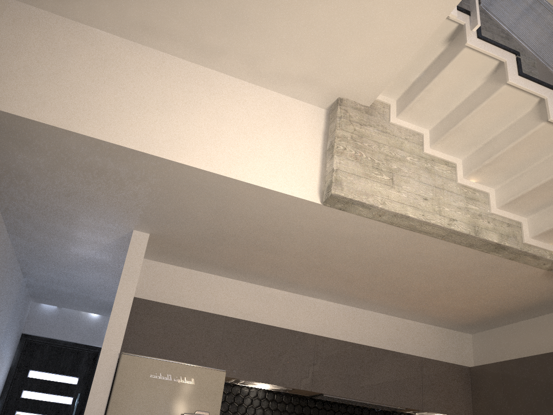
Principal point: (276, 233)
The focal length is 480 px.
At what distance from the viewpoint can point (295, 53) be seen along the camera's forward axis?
3.18 m

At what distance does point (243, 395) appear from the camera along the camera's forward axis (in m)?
4.49

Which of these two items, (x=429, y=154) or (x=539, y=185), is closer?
(x=539, y=185)

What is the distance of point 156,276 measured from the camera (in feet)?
15.2

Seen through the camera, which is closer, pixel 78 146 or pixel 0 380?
pixel 78 146

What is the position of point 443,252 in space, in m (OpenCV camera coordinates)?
(1.32, 0.15, 3.78)

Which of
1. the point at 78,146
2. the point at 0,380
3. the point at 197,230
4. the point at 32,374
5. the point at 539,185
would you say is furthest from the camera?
the point at 32,374

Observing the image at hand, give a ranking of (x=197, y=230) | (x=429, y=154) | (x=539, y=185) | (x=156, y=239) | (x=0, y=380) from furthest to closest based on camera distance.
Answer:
(x=0, y=380) → (x=156, y=239) → (x=197, y=230) → (x=429, y=154) → (x=539, y=185)

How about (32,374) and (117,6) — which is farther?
(32,374)

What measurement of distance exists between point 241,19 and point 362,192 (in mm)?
1352

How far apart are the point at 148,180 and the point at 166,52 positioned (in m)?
0.89

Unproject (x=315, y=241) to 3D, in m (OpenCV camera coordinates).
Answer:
(0.31, 0.06, 3.85)

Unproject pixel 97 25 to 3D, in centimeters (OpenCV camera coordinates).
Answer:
(-118, -137, 316)

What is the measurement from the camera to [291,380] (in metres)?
4.35

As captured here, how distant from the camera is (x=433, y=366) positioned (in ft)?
16.2

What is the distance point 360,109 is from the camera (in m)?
3.52

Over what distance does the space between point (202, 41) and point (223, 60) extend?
0.20 m

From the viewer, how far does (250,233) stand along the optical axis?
386 centimetres

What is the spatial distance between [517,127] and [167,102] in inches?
92.0

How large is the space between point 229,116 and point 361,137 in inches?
37.2

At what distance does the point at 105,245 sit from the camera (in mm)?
4455

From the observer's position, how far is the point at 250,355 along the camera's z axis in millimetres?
4302

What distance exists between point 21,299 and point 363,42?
507 cm
